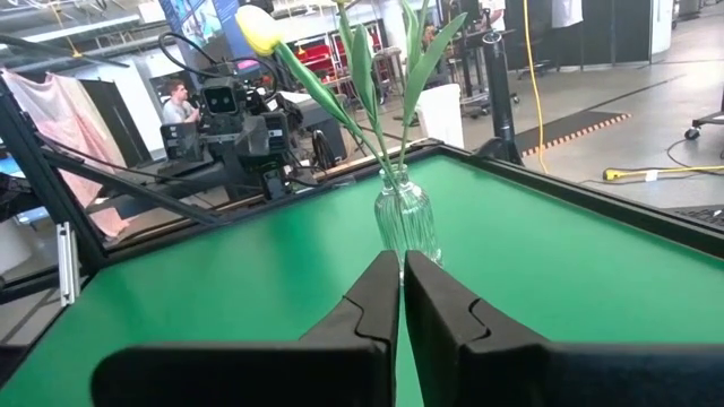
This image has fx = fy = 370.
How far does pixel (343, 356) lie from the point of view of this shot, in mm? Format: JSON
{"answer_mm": 35}

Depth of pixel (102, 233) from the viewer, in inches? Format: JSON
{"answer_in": 28.0}

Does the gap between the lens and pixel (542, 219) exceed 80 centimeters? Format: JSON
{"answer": false}

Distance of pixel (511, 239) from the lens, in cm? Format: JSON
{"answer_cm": 45.0}

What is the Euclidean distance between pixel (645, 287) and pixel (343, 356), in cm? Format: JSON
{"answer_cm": 38.7}

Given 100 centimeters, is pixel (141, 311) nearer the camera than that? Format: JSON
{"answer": true}

